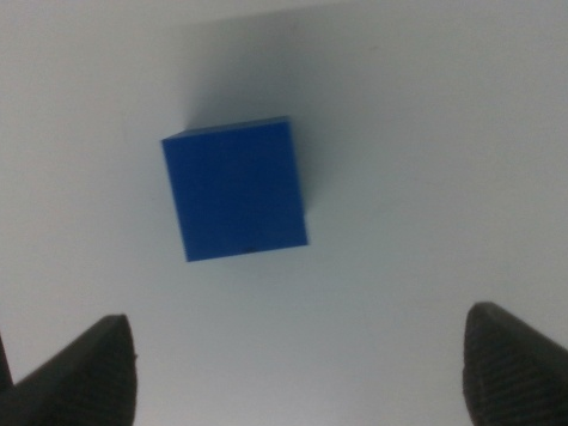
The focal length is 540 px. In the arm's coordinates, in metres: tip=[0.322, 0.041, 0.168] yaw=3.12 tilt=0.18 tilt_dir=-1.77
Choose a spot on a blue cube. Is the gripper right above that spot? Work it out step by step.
Blue cube: at (231, 164)
Spot straight below the gripper: (288, 251)
Gap right in the image ≈ -0.020 m
Gap up in the image ≈ 0.035 m
Image right, in the arm's axes = (cos(yaw), sin(yaw)) = (cos(3.12), sin(3.12)) = (-1.000, 0.022)
Image up, in the arm's axes = (-sin(yaw), cos(yaw)) = (-0.022, -1.000)
Move = gap right * image right + gap up * image up = -0.020 * (-1.000, 0.022) + 0.035 * (-0.022, -1.000) = (0.019, -0.035) m
New position = tip + move = (0.322, 0.041) + (0.019, -0.035) = (0.341, 0.006) m
Distance to move = sqrt(0.019^2 + (-0.035)^2) = 0.040 m
Lined up (within 0.02 m)? 0.040 >= 0.02, so no
